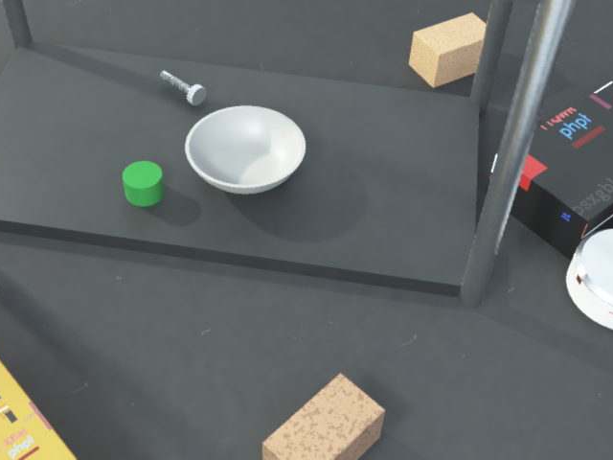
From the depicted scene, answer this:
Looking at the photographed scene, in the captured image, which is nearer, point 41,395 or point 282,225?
point 41,395

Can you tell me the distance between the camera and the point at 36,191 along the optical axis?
2.334 ft

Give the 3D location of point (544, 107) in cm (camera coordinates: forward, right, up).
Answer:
(83.0, 23.8, 12.2)

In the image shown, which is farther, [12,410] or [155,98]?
[155,98]

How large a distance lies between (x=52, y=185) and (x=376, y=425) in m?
0.351

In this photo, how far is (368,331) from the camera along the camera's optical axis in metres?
0.645

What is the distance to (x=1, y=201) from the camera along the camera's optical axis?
702 millimetres

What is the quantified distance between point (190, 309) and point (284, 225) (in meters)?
0.106

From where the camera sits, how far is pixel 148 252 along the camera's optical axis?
68.9 cm

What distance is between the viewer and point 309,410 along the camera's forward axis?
55.3cm

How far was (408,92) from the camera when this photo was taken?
815 millimetres

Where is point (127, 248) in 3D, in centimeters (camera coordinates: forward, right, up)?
(69.0, -14.7, -1.5)

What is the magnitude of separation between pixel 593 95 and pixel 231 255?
0.366m

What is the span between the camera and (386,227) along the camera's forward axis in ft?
2.284

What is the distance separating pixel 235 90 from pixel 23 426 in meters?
0.422

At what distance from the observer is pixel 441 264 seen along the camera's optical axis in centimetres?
67.2

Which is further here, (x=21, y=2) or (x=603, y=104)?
(x=21, y=2)
